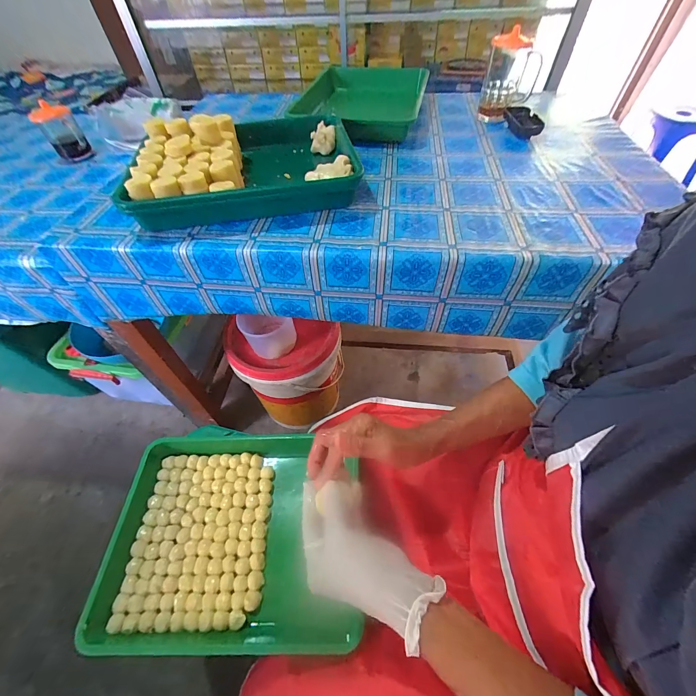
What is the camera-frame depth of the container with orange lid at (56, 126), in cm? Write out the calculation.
Edge pixels: (38, 100), (86, 158)
Physical size parallel to the image plane ~ 17.0 cm
Size in pixels = sqrt((86 - 38)**2 + (158 - 100)**2) = 75 px
Focal length ~ 320 px
Depth = focal length * physical size / size in pixels = 320 * 17.0 / 75 = 72.5 cm
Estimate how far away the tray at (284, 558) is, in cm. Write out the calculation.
Edge pixels: (75, 626), (364, 624)
Physical size parallel to the image plane ~ 43.6 cm
Size in pixels = sqrt((364 - 75)**2 + (626 - 624)**2) = 289 px
Depth = focal length * physical size / size in pixels = 320 * 43.6 / 289 = 48.3 cm
